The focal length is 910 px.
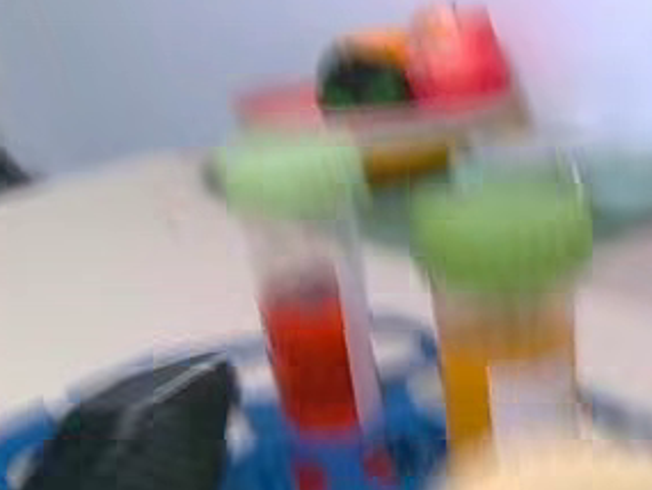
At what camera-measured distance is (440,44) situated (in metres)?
0.63

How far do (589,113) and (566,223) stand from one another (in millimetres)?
471

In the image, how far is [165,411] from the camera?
0.262 feet

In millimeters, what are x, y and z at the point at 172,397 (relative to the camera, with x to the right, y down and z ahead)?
(-13, 14, 82)

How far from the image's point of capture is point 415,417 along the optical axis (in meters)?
0.24

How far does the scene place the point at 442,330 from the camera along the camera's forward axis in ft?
0.58

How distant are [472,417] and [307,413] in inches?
2.75

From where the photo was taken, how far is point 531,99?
637mm

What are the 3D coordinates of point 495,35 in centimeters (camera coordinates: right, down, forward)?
(12.1, -14.8, 64.5)

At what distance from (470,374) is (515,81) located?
50.4 centimetres

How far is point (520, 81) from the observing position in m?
0.64

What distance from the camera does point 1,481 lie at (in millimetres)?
238

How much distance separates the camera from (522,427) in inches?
6.84

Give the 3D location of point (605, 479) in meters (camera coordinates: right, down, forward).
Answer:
(0.031, 0.026, 0.096)

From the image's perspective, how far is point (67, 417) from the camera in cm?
7.5

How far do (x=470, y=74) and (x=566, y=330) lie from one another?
484 millimetres
